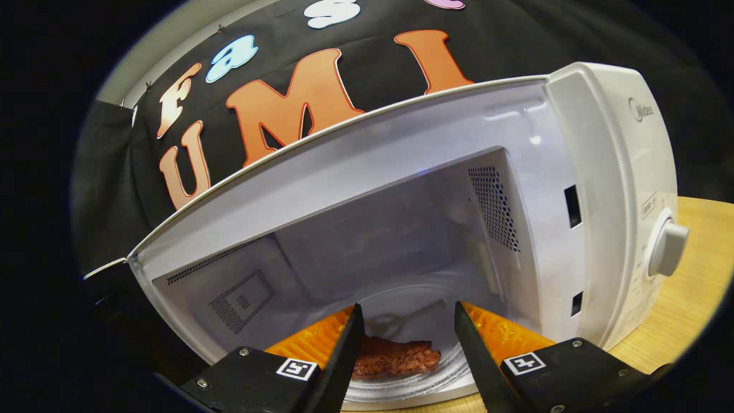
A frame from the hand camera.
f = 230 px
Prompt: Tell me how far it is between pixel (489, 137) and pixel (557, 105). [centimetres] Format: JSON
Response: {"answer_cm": 4.5}

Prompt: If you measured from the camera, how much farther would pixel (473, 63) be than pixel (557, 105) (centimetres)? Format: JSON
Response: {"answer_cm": 38.9}

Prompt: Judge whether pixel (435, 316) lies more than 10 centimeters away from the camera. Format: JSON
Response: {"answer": true}

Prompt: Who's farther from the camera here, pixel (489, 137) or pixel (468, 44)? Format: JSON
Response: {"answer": "pixel (468, 44)"}

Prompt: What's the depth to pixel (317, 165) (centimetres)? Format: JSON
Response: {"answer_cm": 8.2}

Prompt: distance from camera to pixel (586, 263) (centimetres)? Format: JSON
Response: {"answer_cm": 8.0}

